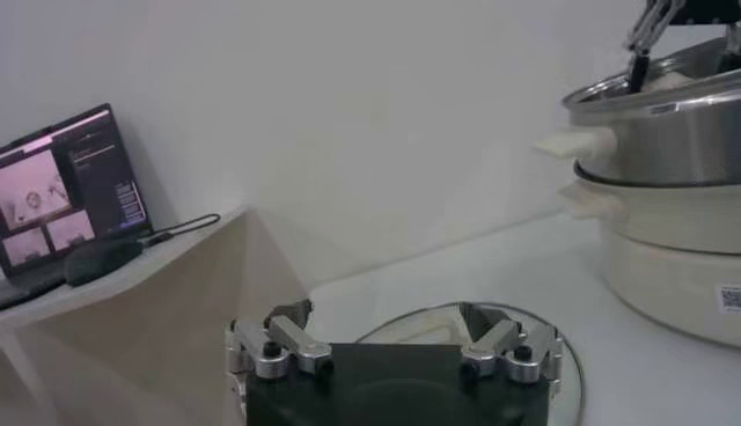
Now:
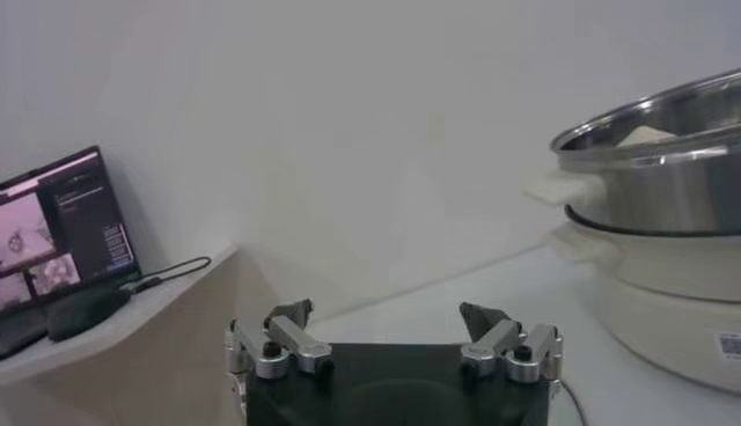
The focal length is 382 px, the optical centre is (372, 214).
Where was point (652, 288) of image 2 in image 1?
[657, 243]
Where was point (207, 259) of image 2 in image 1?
[216, 216]
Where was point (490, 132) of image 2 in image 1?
[502, 95]
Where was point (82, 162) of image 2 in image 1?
[95, 120]
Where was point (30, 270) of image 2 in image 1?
[48, 225]
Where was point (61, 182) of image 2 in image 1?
[75, 139]
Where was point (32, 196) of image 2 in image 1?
[47, 153]
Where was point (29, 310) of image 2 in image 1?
[48, 264]
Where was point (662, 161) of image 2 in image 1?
[677, 108]
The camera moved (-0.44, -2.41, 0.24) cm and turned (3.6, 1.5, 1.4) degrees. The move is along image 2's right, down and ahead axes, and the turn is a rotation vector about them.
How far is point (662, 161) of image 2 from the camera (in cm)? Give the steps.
In image 1: (677, 108)
Lens distortion: small
Corrected for the turn = (677, 108) rotated by (-3.6, -1.5, -1.4) degrees = (654, 128)
Shift in y = 128 - 161 = -33 px
Pixels from centre = 128 - 214 = -86 px
Depth = (focal length × move down - pixels from centre × move ahead) / shift = (382 × (-2.41) - (-86) × 0.24) / (-33) = (-920.62 - (-20.64)) / (-33) = -899.98 / (-33) = 27.3 cm
